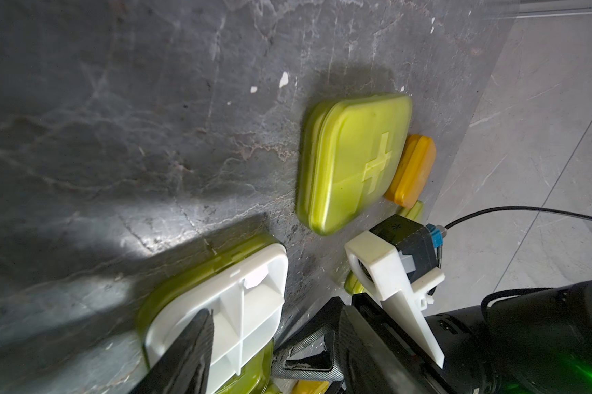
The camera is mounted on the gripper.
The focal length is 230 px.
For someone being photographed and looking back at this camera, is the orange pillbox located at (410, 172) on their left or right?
Left
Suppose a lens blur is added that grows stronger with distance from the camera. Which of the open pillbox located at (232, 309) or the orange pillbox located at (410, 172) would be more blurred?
The orange pillbox
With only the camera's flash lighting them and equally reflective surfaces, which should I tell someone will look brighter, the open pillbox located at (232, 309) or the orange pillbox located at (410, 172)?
The open pillbox
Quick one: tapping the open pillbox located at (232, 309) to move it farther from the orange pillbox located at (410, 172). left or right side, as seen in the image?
Right
